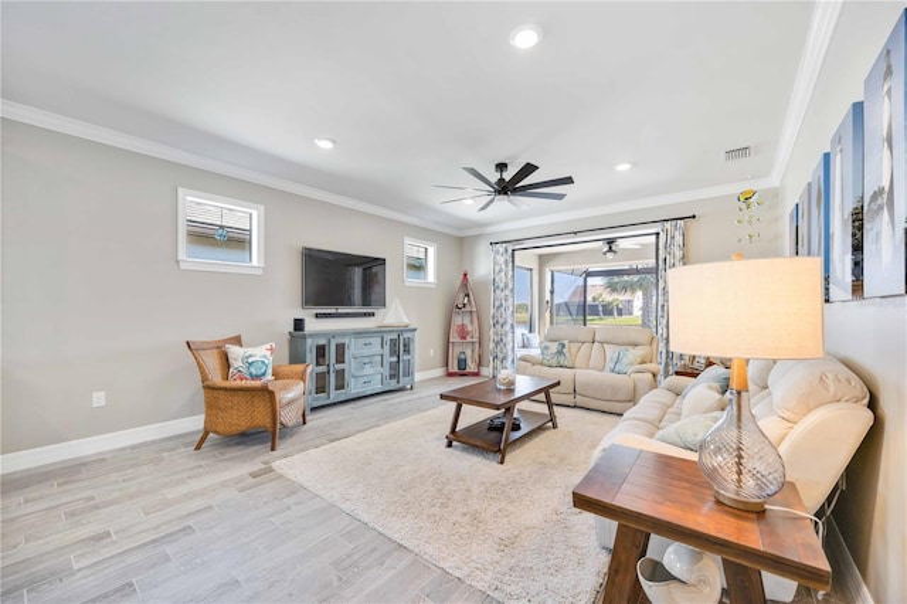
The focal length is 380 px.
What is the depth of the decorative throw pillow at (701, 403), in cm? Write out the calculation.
Edge pixels: (681, 406), (727, 397)
True size ≈ 28.4 cm
Size in pixels = √((727 - 681)² + (406 - 397)²) = 47 px
Distance from the camera = focal length × true size / size in pixels = 380 × 28.4 / 47 = 229.6 cm
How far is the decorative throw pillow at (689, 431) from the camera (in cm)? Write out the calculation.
Edge pixels: (662, 442), (723, 411)
True size ≈ 33.0 cm
Size in pixels = √((723 - 662)² + (442 - 411)²) = 68 px
Distance from the camera = focal length × true size / size in pixels = 380 × 33.0 / 68 = 184.4 cm
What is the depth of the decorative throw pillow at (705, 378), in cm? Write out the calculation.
Edge pixels: (682, 393), (727, 390)
True size ≈ 32.8 cm
Size in pixels = √((727 - 682)² + (393 - 390)²) = 45 px
Distance from the camera = focal length × true size / size in pixels = 380 × 32.8 / 45 = 277.0 cm
